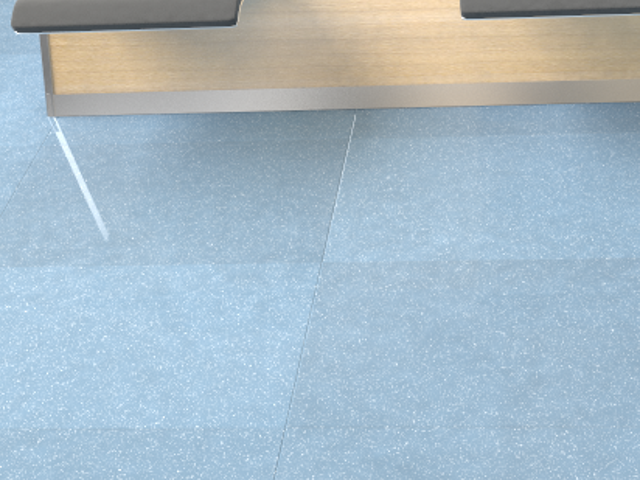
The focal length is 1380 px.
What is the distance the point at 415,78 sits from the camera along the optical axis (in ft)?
10.7

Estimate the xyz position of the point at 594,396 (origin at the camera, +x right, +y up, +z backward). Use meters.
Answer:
(0.48, -0.27, -2.38)

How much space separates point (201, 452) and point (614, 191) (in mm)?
1083

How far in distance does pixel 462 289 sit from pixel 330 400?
1.27 feet

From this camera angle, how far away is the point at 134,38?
132 inches

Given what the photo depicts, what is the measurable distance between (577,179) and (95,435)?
3.85 feet

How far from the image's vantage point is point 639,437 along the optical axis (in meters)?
2.28

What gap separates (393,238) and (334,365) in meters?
0.41

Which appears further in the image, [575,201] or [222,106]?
[222,106]

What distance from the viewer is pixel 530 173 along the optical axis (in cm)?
299

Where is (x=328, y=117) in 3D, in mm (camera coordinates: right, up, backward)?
(21, 294, -3298)

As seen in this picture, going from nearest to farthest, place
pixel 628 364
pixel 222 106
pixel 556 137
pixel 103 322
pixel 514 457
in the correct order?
pixel 514 457 → pixel 628 364 → pixel 103 322 → pixel 556 137 → pixel 222 106

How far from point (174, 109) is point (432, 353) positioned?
3.79 ft

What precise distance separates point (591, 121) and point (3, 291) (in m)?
1.35

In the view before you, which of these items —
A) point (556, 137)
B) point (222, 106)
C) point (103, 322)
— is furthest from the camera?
point (222, 106)

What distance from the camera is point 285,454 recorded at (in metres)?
2.35

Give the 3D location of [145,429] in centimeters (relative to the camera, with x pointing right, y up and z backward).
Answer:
(-30, -33, -244)

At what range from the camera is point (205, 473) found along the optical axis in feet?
7.65

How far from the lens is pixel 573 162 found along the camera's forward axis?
3013 mm

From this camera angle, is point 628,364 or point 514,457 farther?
point 628,364

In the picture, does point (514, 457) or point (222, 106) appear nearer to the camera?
point (514, 457)

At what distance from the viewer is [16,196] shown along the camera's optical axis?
315cm

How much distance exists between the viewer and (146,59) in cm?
337
